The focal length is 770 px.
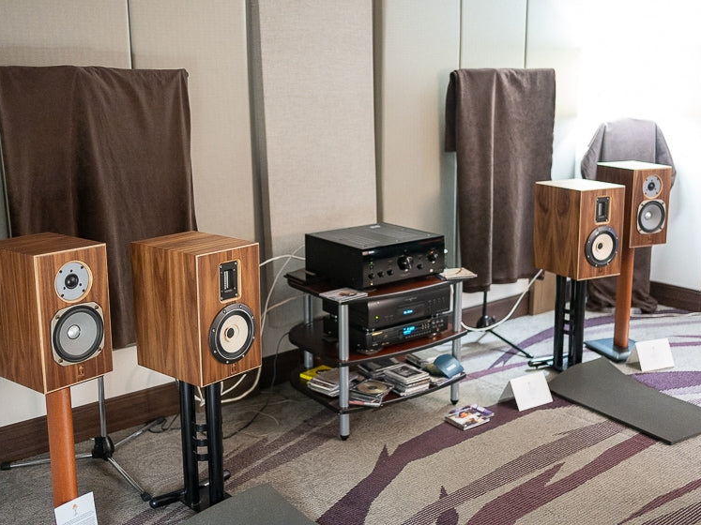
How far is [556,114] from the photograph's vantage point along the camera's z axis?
4.04 m

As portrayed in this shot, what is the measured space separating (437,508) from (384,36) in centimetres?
198

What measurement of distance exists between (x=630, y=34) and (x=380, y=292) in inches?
95.1

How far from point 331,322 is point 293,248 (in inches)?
16.2

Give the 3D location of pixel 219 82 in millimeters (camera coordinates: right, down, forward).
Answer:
(-496, -682, 2913)

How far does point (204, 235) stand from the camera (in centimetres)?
237

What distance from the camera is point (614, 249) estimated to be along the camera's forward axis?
3.26 metres

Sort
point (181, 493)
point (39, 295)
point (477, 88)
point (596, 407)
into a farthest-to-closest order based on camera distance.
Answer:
point (477, 88), point (596, 407), point (181, 493), point (39, 295)

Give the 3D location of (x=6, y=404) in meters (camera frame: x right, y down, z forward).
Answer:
(-1.19, 0.49, 2.67)

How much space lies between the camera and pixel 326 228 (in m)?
3.28

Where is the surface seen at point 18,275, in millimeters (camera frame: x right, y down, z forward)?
(-857, 33, 1989)

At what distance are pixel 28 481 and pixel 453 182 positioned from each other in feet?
7.46

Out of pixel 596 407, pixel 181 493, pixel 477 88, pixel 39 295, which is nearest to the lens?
pixel 39 295

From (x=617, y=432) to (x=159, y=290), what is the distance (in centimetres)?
175

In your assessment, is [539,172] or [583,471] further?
[539,172]

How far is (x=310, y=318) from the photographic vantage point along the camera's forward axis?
3.17 meters

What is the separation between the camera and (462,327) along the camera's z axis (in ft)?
10.6

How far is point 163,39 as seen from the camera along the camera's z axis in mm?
2750

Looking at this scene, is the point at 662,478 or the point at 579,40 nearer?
the point at 662,478

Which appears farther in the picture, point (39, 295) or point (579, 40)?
point (579, 40)

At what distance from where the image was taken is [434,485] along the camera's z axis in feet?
8.24

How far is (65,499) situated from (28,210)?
0.90 metres

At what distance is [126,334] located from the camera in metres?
2.72
